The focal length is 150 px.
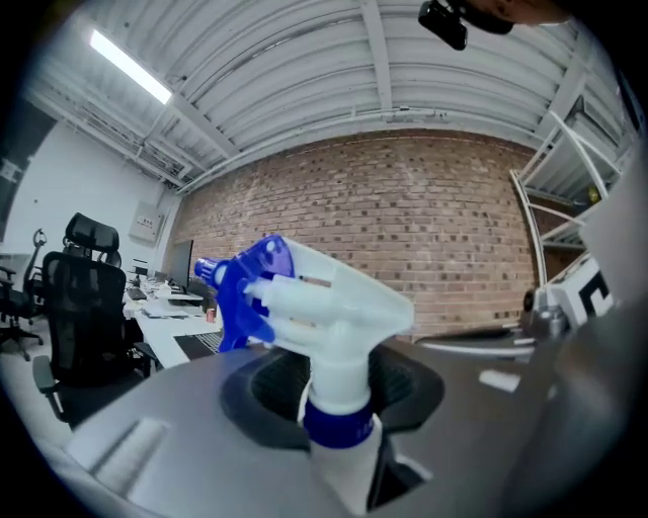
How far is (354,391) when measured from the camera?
6.5 centimetres

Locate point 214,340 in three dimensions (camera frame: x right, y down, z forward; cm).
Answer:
(-51.0, 37.5, 56.0)

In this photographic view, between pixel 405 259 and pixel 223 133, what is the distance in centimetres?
245.8

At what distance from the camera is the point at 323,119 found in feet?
4.35

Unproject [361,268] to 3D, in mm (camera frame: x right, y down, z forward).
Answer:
(213, 57, 875)

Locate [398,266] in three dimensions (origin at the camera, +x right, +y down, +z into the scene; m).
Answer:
(0.412, 0.043, 0.814)

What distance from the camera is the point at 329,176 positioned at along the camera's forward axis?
3.673 feet

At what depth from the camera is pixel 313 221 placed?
41.69 inches

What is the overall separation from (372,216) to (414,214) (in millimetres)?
268

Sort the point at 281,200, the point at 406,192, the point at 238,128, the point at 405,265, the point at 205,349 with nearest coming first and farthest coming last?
the point at 205,349
the point at 405,265
the point at 406,192
the point at 281,200
the point at 238,128

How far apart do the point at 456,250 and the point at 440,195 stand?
1.236 feet

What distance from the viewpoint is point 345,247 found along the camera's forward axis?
939mm

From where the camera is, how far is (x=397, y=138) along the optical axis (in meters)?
1.02

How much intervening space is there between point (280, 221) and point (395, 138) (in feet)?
3.94

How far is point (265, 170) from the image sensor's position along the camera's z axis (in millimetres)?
1406

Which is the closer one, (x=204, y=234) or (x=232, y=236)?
(x=232, y=236)

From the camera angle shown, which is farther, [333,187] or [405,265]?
[333,187]

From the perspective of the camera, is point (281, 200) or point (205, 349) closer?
point (205, 349)

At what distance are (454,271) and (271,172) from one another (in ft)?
5.58

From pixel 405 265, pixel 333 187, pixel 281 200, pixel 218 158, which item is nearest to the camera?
pixel 405 265

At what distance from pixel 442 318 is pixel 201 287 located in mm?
1807

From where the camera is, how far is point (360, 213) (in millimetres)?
961

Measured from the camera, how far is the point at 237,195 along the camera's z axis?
1.46 m
